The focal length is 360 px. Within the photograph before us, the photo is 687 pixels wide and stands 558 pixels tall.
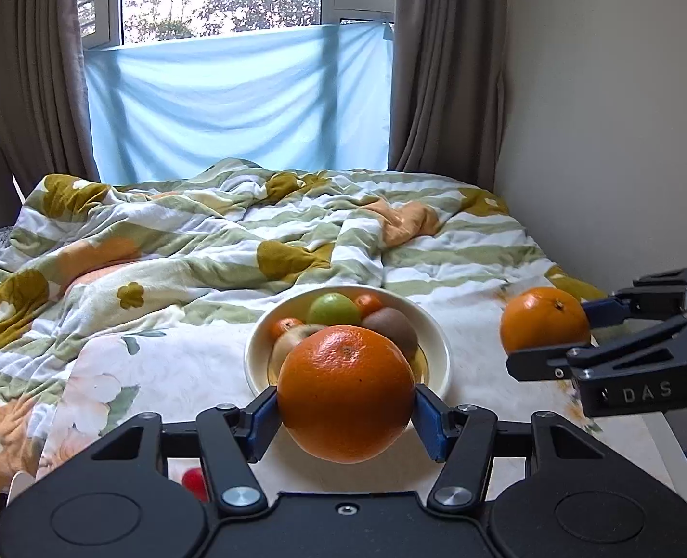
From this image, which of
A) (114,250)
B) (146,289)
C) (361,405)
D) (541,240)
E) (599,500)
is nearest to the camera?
(599,500)

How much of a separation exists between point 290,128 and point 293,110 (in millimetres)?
76

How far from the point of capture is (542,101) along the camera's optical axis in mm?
943

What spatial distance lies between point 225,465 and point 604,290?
3.429 ft

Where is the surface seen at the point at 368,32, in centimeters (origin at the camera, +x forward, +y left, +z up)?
(119.0, -9.5, 99.0)

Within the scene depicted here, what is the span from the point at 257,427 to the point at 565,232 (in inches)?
44.24

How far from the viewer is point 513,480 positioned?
24.3 centimetres

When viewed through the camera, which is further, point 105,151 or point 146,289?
point 105,151

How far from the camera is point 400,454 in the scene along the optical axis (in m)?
0.271

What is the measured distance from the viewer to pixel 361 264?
71.4 cm

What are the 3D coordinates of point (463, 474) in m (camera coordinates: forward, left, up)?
(0.065, -0.026, -0.041)

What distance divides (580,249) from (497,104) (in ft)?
2.150

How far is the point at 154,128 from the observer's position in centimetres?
125.6

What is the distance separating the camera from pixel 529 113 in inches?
40.41

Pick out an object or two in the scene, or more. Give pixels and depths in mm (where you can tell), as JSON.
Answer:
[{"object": "rumpled striped quilt", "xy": [252, 230]}, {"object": "wall", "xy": [613, 143], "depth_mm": 695}, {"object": "white floral cloth", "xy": [179, 374], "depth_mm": 331}, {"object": "cream bowl", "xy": [432, 333], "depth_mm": 350}]

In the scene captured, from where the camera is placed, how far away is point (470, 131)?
130.8 centimetres

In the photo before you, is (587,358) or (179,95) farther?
(179,95)

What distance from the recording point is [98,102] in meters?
1.102
